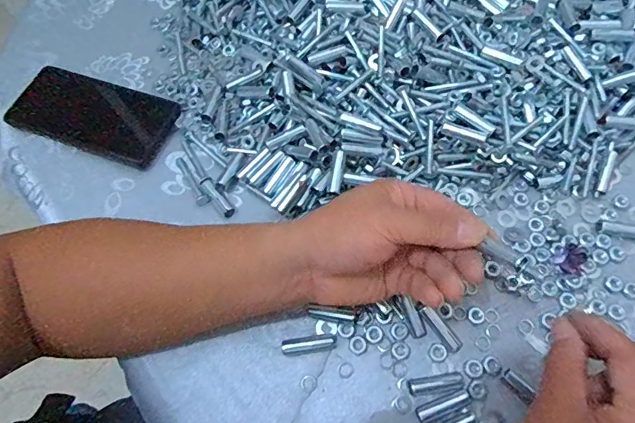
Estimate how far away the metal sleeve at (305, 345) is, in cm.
34.6
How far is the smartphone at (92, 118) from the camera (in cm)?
45.0
